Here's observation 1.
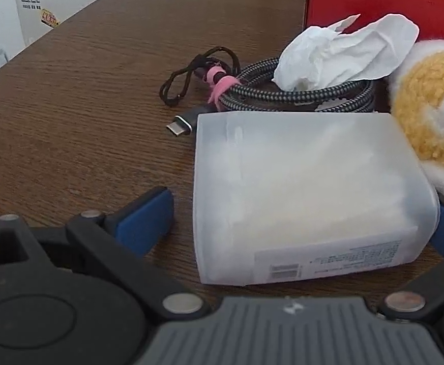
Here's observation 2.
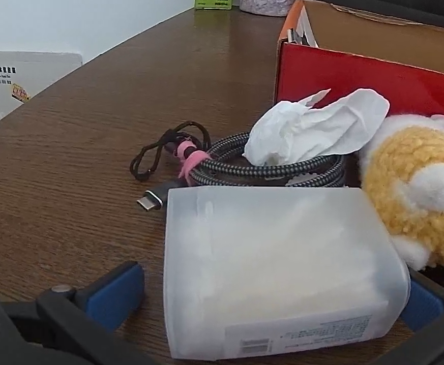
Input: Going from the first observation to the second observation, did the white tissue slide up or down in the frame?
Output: Down.
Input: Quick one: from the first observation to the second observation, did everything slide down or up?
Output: Down.
